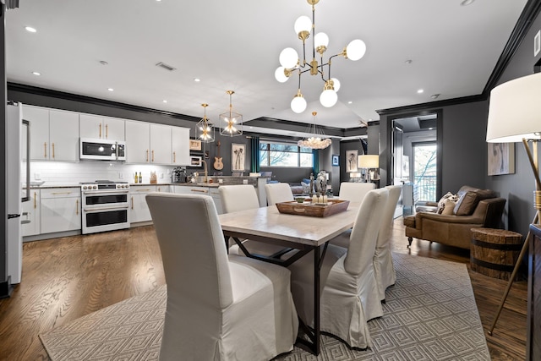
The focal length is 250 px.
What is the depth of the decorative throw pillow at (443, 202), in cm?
413.7
